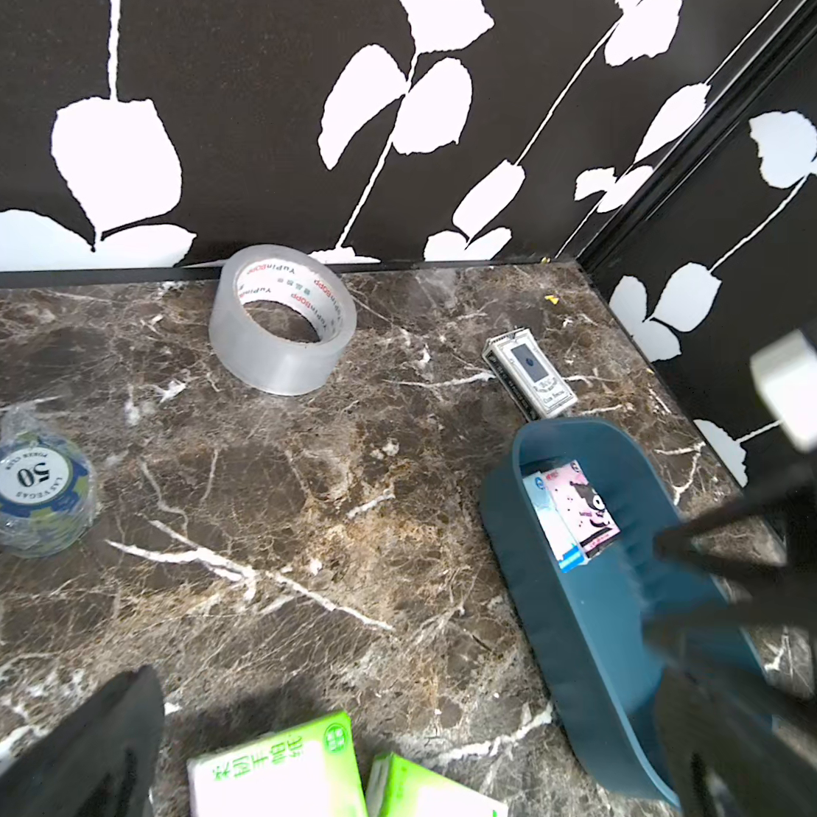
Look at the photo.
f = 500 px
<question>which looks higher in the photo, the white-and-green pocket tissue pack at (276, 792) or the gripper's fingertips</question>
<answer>the gripper's fingertips</answer>
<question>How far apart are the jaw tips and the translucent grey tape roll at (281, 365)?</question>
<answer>approximately 278 mm</answer>
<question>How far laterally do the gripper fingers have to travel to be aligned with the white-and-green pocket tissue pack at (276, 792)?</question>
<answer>left by 64 mm</answer>
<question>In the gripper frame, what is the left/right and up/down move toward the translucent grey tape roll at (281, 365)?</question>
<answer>left by 95 mm and down by 40 mm</answer>
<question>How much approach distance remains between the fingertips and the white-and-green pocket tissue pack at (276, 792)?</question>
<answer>approximately 64 mm</answer>
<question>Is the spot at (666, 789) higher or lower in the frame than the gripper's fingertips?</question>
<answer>lower</answer>
